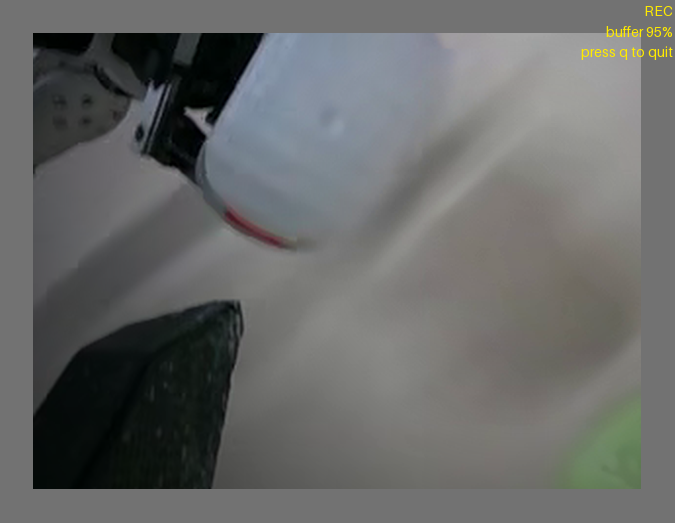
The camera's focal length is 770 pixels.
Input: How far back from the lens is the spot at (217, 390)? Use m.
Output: 0.097
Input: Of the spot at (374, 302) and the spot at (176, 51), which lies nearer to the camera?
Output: spot at (176, 51)
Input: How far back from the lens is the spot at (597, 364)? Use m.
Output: 0.224
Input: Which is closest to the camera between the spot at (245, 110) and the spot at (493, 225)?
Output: spot at (245, 110)
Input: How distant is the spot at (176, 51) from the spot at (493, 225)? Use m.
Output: 0.130
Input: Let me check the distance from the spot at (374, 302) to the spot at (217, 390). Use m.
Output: 0.210
